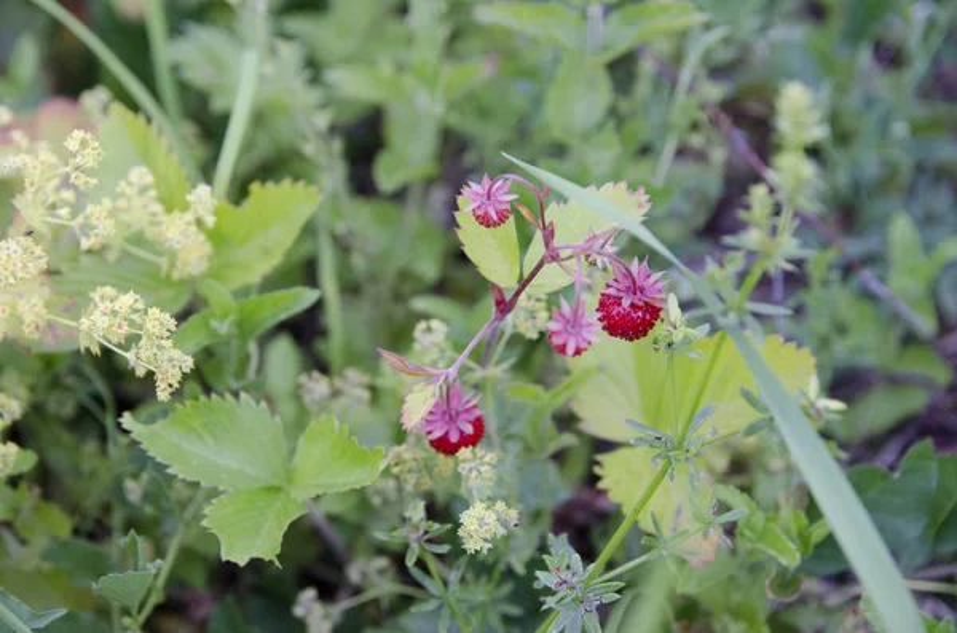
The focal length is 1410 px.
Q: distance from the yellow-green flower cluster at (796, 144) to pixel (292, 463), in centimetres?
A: I'd say 14.7cm.
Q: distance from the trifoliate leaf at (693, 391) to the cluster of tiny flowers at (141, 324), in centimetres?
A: I'd say 10.4cm.
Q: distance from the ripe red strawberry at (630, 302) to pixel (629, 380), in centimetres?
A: I'd say 4.7cm.
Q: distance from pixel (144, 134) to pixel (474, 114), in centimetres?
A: I'd say 10.5cm.
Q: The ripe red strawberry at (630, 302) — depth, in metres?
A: The camera is 0.231m from the ripe red strawberry at (630, 302).
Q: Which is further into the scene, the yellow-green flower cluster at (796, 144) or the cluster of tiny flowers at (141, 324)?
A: My answer is the yellow-green flower cluster.
